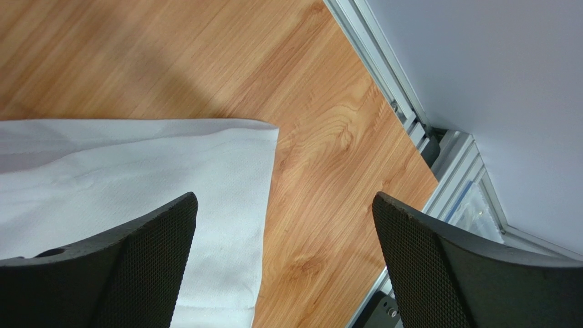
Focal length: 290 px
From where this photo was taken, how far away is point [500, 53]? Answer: approximately 221 mm
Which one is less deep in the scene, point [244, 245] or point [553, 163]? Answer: point [244, 245]
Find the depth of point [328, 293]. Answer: approximately 290 mm
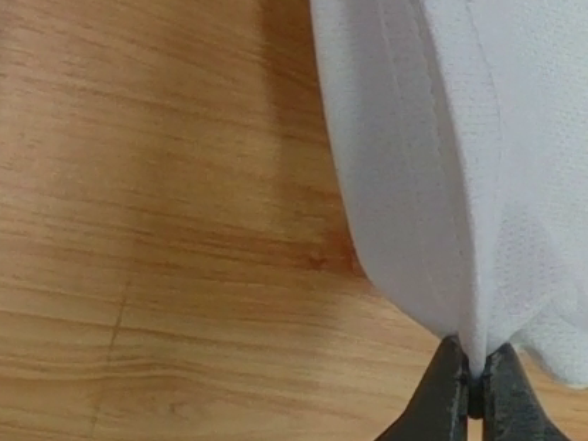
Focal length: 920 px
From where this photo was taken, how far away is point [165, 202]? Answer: approximately 169 mm
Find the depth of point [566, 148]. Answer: approximately 177 mm
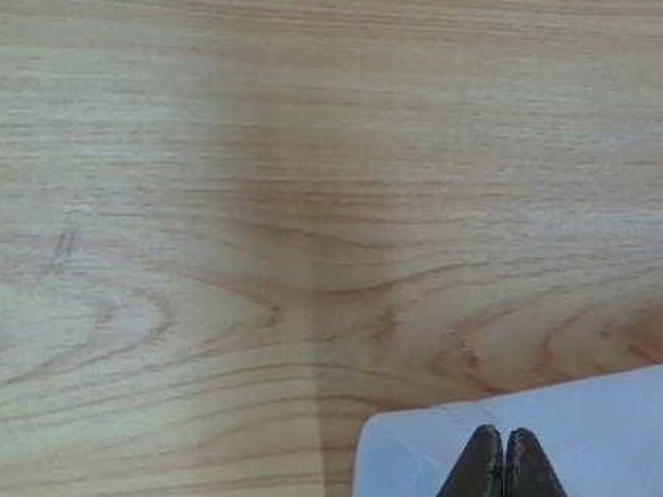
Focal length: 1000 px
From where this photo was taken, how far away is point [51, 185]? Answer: approximately 176 mm
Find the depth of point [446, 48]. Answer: approximately 173 mm
